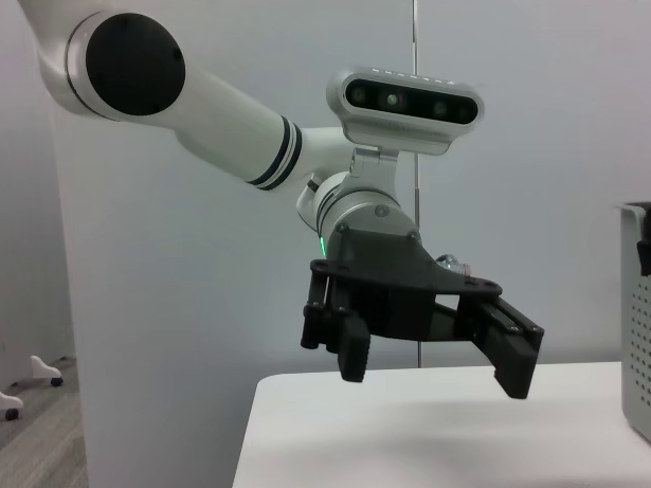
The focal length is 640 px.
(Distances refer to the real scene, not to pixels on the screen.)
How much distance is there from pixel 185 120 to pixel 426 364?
1.566 ft

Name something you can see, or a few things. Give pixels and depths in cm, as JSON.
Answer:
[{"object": "table", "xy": [412, 441], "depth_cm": 54.8}]

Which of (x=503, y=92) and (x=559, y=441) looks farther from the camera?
(x=503, y=92)

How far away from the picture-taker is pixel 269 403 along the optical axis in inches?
25.02

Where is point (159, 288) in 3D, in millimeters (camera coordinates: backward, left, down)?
(-753, 194, 52)

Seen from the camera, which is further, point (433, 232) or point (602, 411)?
point (433, 232)

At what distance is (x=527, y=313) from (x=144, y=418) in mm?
471

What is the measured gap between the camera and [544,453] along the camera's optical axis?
1.727 ft

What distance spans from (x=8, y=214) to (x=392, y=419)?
2649 mm

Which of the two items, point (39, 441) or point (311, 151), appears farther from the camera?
point (39, 441)

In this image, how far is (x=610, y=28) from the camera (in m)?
0.71

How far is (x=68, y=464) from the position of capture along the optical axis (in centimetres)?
211.4

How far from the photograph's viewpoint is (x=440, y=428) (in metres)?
0.58

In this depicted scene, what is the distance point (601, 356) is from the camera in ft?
2.51

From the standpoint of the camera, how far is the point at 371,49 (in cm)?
71.8

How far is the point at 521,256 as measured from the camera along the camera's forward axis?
75.1cm

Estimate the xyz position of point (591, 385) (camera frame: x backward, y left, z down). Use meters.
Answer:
(-0.675, -0.279, 0.149)

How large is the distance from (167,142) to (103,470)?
0.40 metres
